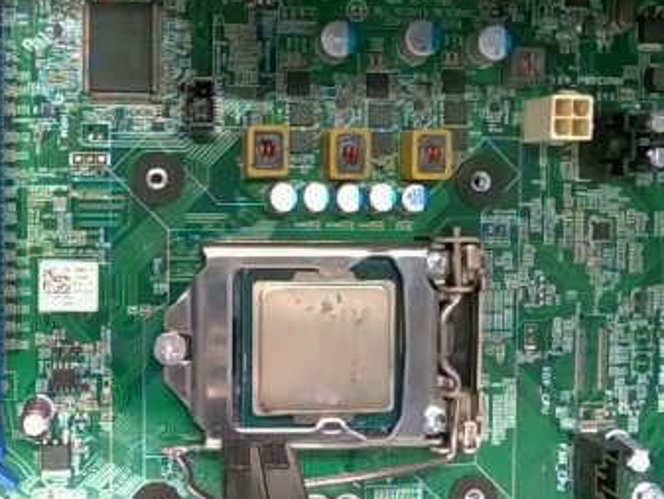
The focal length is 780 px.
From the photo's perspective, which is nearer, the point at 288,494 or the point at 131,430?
the point at 288,494

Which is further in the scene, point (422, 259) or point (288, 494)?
point (422, 259)

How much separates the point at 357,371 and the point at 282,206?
0.136ft

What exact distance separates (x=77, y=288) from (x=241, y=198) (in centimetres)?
4.2

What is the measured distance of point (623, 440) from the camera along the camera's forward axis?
196mm

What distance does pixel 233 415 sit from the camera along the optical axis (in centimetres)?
17.6

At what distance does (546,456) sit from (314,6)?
0.120 meters

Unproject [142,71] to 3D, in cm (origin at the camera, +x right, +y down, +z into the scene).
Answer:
(-4.2, -4.0, 16.9)

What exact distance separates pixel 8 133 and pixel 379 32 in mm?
87

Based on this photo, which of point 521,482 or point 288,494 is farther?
point 521,482

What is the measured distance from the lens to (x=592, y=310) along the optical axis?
0.650 ft

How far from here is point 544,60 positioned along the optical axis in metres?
0.190

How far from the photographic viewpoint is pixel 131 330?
0.173 m

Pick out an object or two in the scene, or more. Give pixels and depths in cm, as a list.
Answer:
- dark square chip (121, 42): 16.8 cm
- green motherboard (186, 152): 17.3 cm

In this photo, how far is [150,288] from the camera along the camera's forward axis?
173 millimetres

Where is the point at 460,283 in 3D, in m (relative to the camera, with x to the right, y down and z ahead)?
(0.029, 0.008, 0.187)

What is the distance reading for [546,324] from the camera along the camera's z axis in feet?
0.642

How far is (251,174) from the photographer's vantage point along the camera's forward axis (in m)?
0.170
